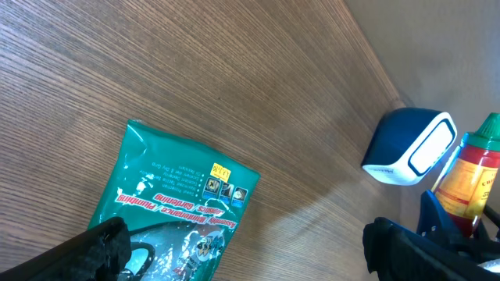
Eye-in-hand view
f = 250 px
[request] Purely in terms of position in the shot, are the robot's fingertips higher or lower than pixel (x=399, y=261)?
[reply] higher
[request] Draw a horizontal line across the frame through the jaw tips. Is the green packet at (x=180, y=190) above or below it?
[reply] above
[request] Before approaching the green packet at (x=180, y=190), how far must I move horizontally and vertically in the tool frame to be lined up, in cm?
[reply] left: 6.1; down: 6.2
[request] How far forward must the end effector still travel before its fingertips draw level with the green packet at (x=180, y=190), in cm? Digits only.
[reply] 10.7
